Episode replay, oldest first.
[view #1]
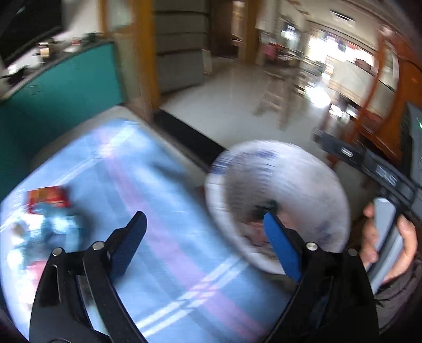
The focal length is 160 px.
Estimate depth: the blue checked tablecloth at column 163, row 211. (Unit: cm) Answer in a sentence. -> In camera coordinates, the blue checked tablecloth at column 163, row 211 has a depth of 21.7cm.
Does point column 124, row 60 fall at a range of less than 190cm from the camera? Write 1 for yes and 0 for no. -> 1
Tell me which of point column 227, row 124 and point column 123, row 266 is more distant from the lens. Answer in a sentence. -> Ranking point column 227, row 124 and point column 123, row 266 by depth, the farther comes out as point column 227, row 124.
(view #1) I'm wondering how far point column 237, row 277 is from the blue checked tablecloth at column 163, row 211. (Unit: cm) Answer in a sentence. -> Point column 237, row 277 lies at a distance from the blue checked tablecloth at column 163, row 211 of about 13.1cm.
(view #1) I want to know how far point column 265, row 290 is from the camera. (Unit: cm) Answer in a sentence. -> The camera sees point column 265, row 290 at a depth of 14.5cm.
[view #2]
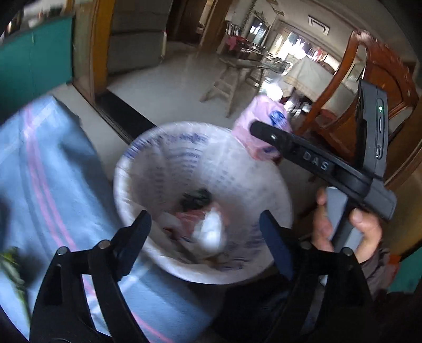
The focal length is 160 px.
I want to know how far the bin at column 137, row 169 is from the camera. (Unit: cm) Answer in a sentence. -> In this image, the depth of the bin at column 137, row 169 is roughly 23.6cm.
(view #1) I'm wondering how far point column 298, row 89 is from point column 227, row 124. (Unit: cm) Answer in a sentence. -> distance from point column 227, row 124 to point column 298, row 89 is roughly 130.4cm
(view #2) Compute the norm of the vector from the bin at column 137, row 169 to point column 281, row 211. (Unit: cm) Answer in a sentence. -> The estimated distance from point column 281, row 211 to the bin at column 137, row 169 is 26.1cm.
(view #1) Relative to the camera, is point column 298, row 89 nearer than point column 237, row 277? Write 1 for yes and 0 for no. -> 0
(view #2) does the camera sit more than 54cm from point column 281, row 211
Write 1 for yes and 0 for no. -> 0
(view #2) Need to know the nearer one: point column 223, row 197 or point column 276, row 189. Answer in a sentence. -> In the comparison between point column 223, row 197 and point column 276, row 189, the closer to the camera is point column 276, row 189.
